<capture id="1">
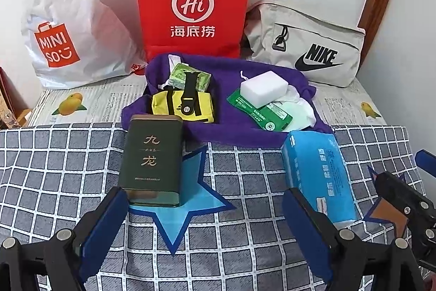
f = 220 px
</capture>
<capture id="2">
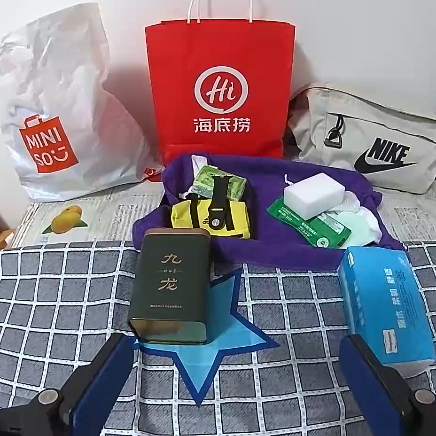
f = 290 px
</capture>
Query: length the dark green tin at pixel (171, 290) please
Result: roughly 5.1 in
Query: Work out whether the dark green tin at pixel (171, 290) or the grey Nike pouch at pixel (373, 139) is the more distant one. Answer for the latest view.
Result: the grey Nike pouch
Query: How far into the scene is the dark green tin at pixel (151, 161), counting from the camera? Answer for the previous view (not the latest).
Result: roughly 10.5 in
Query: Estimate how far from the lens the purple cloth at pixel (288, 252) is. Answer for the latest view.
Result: roughly 14.1 in
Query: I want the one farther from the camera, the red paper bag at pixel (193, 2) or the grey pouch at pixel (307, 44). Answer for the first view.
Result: the grey pouch
